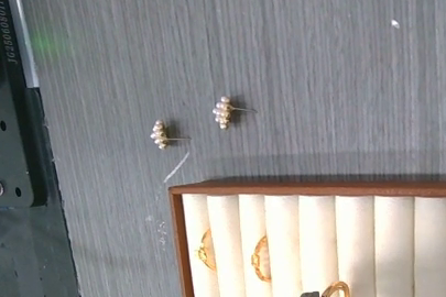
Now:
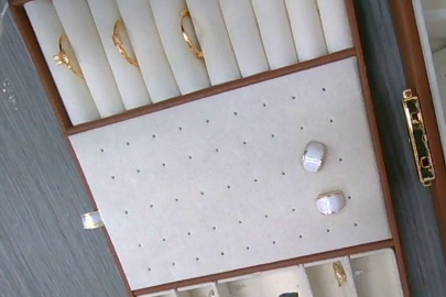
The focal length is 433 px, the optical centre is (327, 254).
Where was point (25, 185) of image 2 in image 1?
out of view
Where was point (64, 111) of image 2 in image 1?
[191, 295]
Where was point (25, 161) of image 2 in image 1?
out of view
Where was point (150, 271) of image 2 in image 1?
out of view
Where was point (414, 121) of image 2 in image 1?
out of view
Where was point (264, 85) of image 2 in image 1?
out of view
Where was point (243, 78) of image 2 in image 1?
out of view
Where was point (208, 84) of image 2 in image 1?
out of view
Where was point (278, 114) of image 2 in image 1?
out of view
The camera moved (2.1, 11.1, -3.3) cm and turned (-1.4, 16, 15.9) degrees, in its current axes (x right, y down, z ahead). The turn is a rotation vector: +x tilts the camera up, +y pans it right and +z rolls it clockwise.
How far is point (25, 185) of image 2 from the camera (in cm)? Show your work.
Same point in image 1: out of view, so can't triangulate
Depth by eye ≈ 25.2 cm
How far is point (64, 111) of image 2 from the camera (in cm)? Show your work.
Same point in image 1: (191, 295)
Lens distortion: small
Corrected for the turn = (191, 295) rotated by (1.4, -16, -15.9) degrees = (62, 348)
Disparity in y = 348 − 111 = 237 px
Pixels from centre = 348 − 254 = 94 px
Depth = (focal length × move down − pixels from centre × move ahead) ÷ disparity = (433 × 11.1 − 94 × (-3.3)) ÷ 237 = (4806.3 − (-310.2)) ÷ 237 = 5116.5 ÷ 237 = 21.6 cm
